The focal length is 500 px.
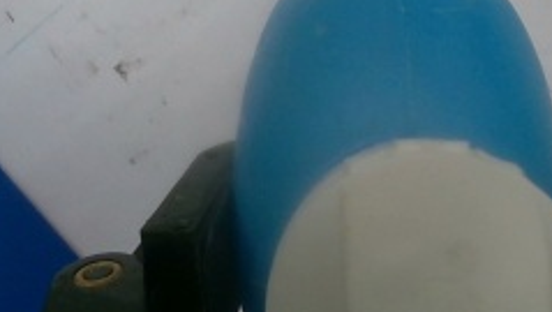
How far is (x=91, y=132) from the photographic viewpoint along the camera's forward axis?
0.249m

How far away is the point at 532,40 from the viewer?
0.710 feet

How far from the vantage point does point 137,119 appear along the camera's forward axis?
24.5 centimetres

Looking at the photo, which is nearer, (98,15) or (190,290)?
(190,290)

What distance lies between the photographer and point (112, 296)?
0.222 feet

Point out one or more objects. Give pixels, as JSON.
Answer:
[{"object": "blue bottle", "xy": [391, 86]}]

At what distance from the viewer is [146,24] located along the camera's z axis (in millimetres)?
240

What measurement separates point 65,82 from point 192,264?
201 millimetres

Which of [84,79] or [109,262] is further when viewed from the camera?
[84,79]

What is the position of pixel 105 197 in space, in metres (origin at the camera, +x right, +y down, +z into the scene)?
(-0.080, 0.020, 0.251)

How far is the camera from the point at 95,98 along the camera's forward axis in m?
0.247

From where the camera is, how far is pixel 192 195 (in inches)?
3.31

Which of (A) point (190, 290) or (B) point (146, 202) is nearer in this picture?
(A) point (190, 290)

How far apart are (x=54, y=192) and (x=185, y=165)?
0.065 m

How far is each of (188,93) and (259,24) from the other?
4.7 cm

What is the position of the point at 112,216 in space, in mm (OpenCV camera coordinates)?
(-77, 29, 252)

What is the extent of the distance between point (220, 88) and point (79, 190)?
0.275ft

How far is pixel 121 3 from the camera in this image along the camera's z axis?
0.241 metres
